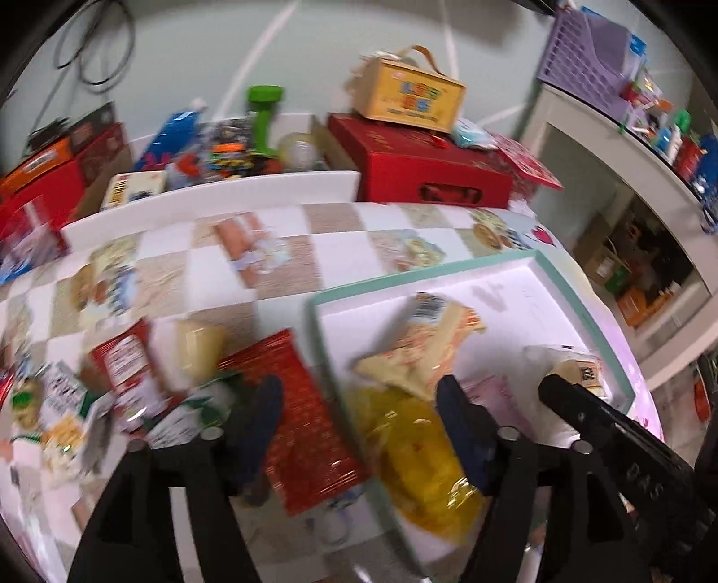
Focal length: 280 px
relative depth point (489, 167) wrt point (291, 186):
155 mm.
point (210, 149) distance to camera:
391 mm.
point (429, 339) distance to camera:
177 mm.
front-most of point (303, 344), point (552, 336):
Point (303, 344).
range point (210, 149) to point (291, 186):
259 mm.
distance point (429, 339) to point (489, 167):
460 mm.
